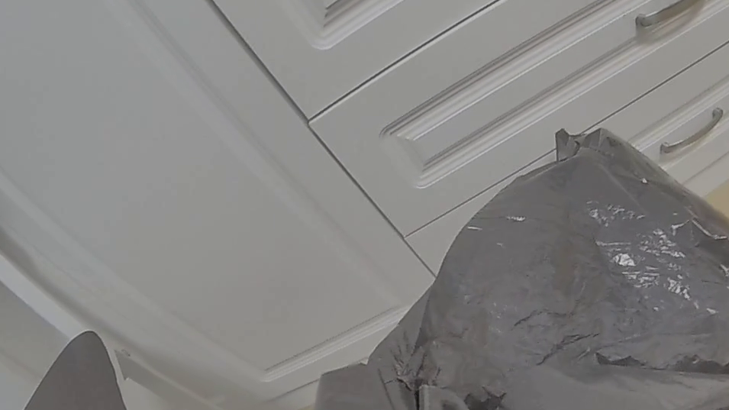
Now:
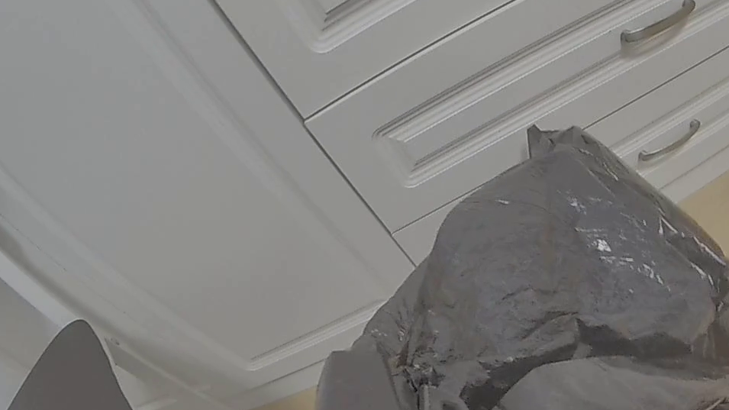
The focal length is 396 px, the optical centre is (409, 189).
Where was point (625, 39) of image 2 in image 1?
[640, 23]
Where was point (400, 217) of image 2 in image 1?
[412, 220]
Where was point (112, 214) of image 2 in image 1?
[119, 224]
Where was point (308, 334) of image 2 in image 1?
[323, 343]
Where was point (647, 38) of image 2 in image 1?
[663, 22]
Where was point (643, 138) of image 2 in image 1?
[664, 129]
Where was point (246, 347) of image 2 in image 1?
[260, 358]
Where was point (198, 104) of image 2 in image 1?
[199, 107]
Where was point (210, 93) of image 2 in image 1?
[211, 96]
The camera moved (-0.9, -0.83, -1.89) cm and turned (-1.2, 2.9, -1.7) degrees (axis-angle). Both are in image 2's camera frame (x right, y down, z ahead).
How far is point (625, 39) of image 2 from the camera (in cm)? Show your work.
In image 1: (640, 23)
Lens distortion: too large to triangulate
Estimated depth ≈ 39.0 cm
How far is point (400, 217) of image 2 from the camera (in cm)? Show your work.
In image 1: (412, 220)
Lens distortion: small
Corrected for the turn = (412, 220) rotated by (1.2, -2.9, 1.7) degrees = (391, 211)
Parallax in x = 391 - 400 = -9 px, too small to triangulate
Estimated depth ≈ 48.2 cm
